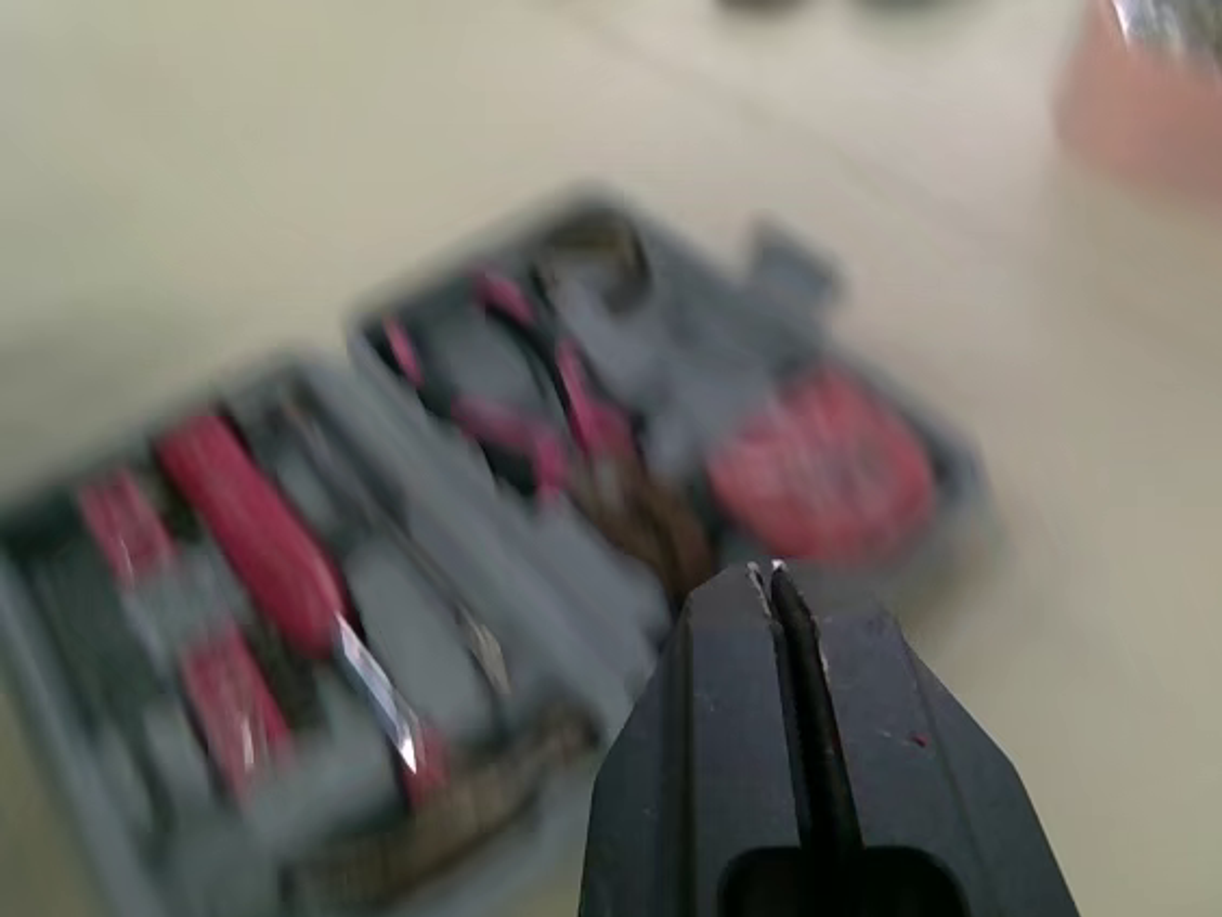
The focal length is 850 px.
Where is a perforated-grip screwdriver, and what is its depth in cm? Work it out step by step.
Pixel: (295, 586)
Endpoints: (277, 630), (341, 581)
Span in the image = √((341 − 277)² + (630 − 581)²) = 81 px
Physical span ≈ 2.1 cm
Distance = focal length × physical span / span in the image = 850 × 2.1 / 81 = 22.0 cm
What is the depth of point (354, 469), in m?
0.276
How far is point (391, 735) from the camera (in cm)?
21.6
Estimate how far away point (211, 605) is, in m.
0.243
